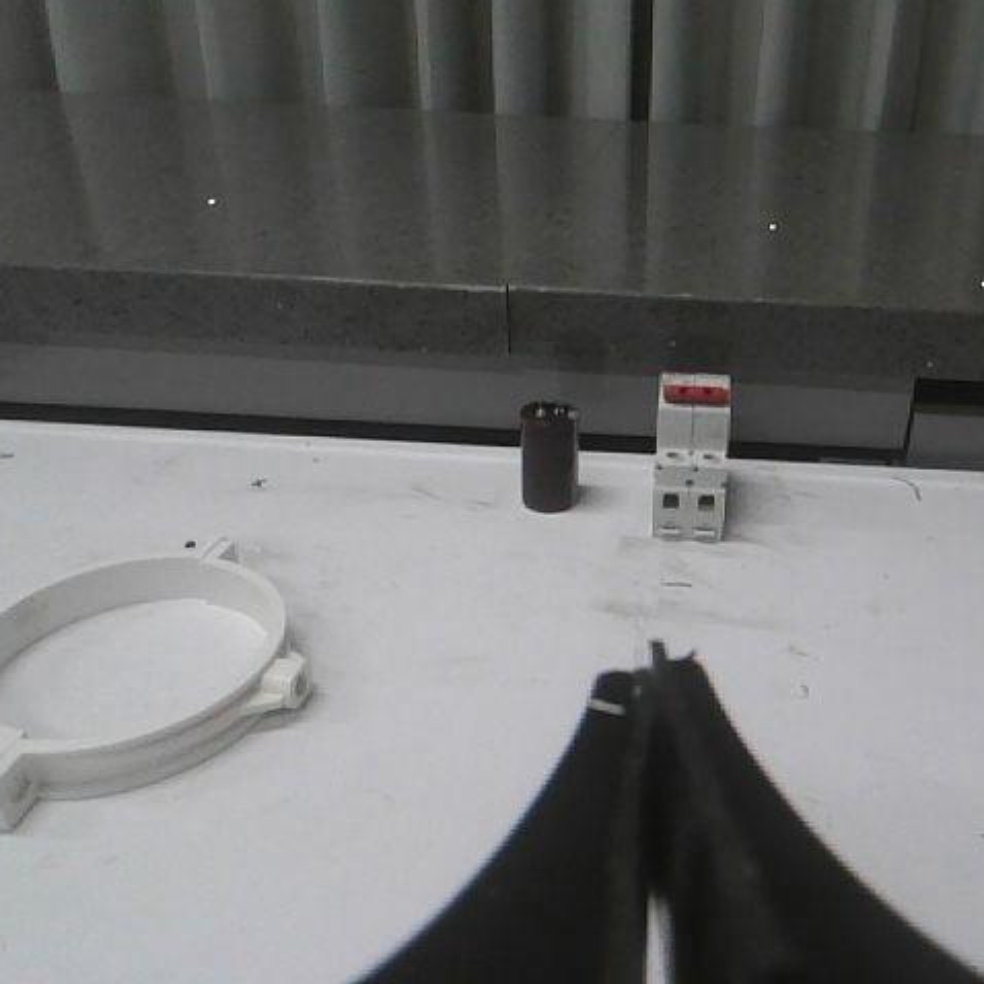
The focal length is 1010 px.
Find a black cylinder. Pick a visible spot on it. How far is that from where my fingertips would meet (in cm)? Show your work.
Where the fingertips would meet: at (662, 744), depth ~ 11.7 cm
Black cylinder: at (546, 453), depth ~ 50.8 cm
Ahead = object depth - fingertip depth = 50.8 - 11.7 = 39.1 cm
Right of the fingertips ~ -4.8 cm
Down from the fingertips ~ -3.8 cm
Total distance = sqrt(ahead**2 + right**2 + down**2) = sqrt(39.1**2 + (-4.8)**2 + (-3.8)**2) = 39.6 cm
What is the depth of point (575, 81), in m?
1.14
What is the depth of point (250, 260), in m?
0.57
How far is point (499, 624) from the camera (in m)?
0.44
